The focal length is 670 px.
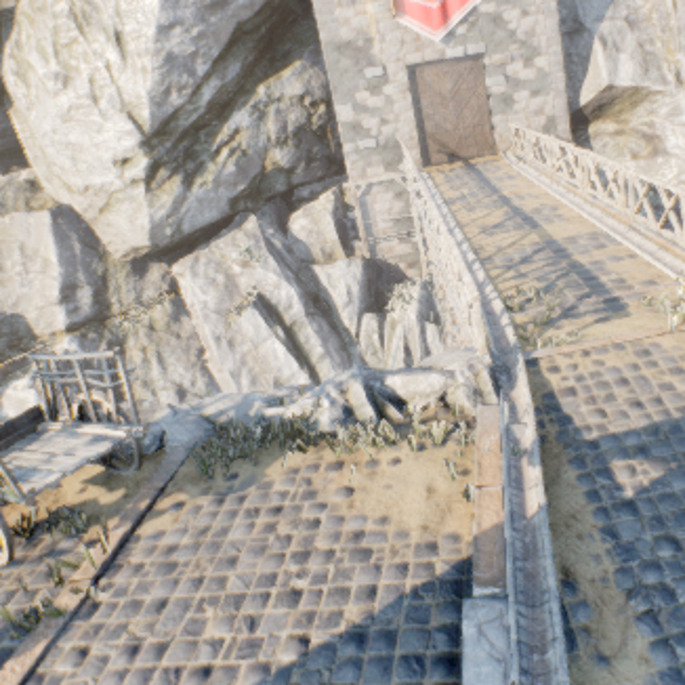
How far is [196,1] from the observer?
2427 centimetres

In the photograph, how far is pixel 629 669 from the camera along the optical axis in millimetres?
5763

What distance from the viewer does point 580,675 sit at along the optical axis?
19.1 feet

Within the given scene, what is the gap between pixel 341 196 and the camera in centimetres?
2820

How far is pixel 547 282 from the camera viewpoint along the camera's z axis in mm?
11826

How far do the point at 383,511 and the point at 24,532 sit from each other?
413 cm

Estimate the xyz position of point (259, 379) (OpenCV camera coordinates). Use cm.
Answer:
(-302, 124, 2643)

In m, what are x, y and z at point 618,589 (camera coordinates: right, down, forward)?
(2.60, 2.27, 6.35)

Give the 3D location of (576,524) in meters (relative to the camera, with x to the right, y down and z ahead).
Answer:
(2.46, 1.86, 7.04)

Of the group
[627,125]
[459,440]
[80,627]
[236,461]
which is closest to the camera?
[80,627]

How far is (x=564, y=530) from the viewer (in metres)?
7.02

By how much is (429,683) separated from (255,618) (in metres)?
1.75

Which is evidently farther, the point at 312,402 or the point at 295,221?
the point at 295,221

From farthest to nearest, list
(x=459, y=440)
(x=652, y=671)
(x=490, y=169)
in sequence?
(x=490, y=169) → (x=459, y=440) → (x=652, y=671)

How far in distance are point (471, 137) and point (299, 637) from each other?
75.6ft

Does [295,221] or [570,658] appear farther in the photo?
[295,221]

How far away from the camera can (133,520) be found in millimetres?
8078

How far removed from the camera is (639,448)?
7.65 metres

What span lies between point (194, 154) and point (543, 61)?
46.1 ft

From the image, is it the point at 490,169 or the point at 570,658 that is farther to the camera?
the point at 490,169

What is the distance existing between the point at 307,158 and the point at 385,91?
4.41 metres

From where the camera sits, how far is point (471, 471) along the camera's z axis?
7466mm

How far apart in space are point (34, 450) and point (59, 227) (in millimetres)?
21562
